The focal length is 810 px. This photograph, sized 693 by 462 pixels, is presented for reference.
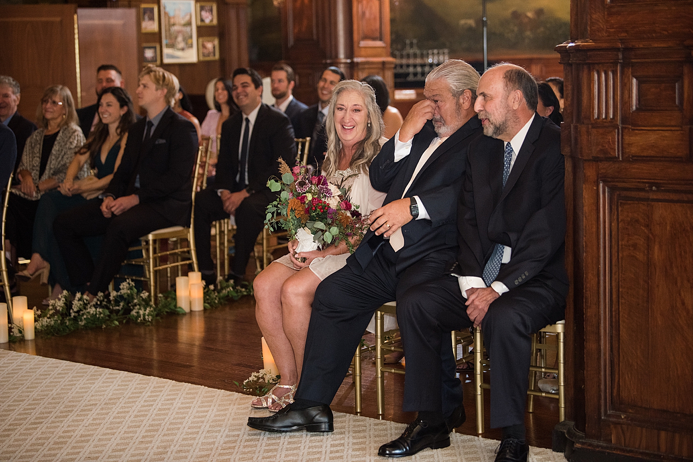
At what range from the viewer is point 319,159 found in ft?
22.9

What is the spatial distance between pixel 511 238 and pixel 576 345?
49 cm

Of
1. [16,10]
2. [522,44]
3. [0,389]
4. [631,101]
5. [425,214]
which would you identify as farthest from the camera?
[522,44]

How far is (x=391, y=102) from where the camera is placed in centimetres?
1131

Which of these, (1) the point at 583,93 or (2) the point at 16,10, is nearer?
(1) the point at 583,93

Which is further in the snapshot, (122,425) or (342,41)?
(342,41)

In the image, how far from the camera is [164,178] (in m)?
5.99

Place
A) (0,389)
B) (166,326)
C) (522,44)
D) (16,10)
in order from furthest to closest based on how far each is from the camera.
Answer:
(522,44) → (16,10) → (166,326) → (0,389)

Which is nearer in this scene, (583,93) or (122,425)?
(583,93)

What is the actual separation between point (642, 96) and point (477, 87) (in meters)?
0.79

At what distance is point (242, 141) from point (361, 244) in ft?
10.7

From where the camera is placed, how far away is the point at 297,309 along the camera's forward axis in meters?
3.66

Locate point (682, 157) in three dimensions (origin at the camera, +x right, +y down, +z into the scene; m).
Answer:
(1.19, -0.26, 2.85)

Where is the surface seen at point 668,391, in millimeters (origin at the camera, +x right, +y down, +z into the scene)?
(1187, 591, 2969)

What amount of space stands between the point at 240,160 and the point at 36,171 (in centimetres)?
168

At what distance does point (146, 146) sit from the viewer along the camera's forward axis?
599cm

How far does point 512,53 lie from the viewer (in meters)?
15.0

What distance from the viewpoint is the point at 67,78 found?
989cm

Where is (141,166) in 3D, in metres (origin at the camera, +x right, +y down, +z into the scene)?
(-1.52, -0.48, 5.99)

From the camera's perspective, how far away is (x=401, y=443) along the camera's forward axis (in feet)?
10.7

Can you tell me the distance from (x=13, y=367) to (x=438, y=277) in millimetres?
2640

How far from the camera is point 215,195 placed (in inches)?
264

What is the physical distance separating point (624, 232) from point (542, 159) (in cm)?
47
